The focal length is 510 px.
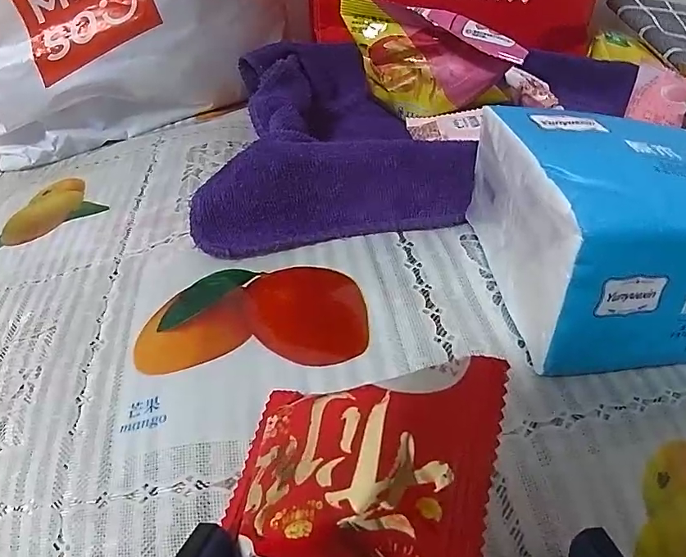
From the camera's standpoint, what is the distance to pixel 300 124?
0.728 ft

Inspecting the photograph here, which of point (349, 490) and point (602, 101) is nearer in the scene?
point (349, 490)

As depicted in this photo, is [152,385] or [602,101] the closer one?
[152,385]

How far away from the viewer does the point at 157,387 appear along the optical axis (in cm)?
15.0

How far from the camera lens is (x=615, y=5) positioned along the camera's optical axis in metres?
0.406

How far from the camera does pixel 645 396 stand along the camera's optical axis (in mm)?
137

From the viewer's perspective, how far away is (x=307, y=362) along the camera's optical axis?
0.507ft

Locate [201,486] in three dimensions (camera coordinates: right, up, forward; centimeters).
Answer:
(-3.9, -5.3, 12.3)

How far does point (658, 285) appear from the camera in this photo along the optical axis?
4.88 inches

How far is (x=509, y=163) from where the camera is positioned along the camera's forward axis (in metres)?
0.158

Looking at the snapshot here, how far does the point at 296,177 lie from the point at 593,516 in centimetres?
15.4

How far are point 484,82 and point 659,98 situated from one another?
4.45 inches

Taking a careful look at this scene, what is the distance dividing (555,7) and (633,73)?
8.9 centimetres

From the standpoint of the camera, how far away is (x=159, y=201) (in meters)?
0.246

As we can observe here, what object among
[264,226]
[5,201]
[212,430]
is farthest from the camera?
[5,201]

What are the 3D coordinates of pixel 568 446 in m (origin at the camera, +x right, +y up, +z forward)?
(0.063, -0.045, 0.125)

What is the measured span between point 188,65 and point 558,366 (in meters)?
0.301

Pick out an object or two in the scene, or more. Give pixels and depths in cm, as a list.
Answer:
- red snack packet (377, 486): 8.7 cm
- blue tissue pack (681, 240): 11.6 cm
